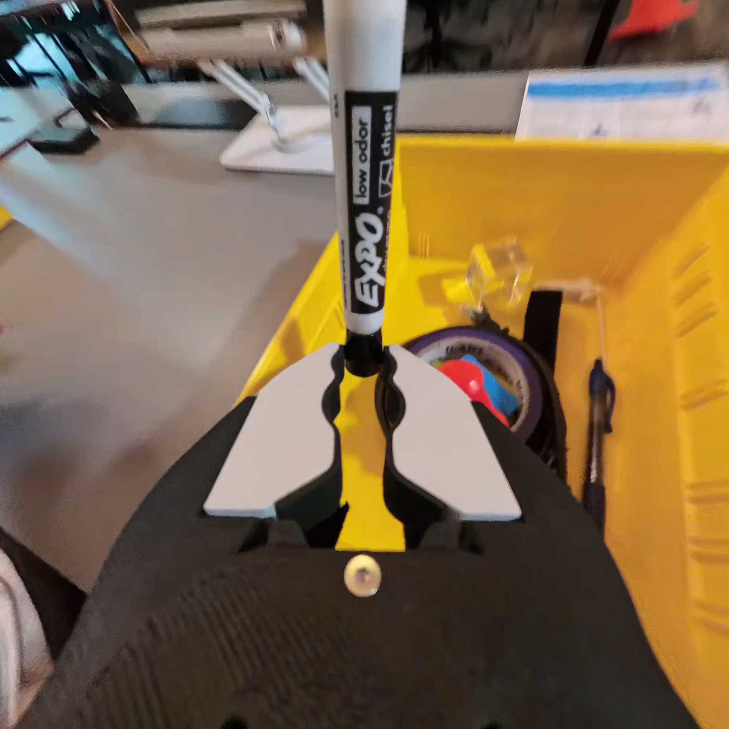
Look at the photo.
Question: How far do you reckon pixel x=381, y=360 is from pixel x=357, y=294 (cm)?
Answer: Between pixel x=381, y=360 and pixel x=357, y=294, the distance is 3.5 centimeters.

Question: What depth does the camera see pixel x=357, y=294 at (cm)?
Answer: The z-distance from the camera to pixel x=357, y=294 is 11.2 centimeters.

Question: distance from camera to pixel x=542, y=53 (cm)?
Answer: Seen from the camera, pixel x=542, y=53 lies at a depth of 198.3 centimeters.

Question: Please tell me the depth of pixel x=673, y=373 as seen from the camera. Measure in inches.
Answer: From where the picture was taken, pixel x=673, y=373 is about 6.7 inches away.

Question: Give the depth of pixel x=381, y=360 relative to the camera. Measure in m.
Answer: In camera coordinates, pixel x=381, y=360 has a depth of 0.136 meters.

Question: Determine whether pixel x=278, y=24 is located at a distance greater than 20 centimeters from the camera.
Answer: yes

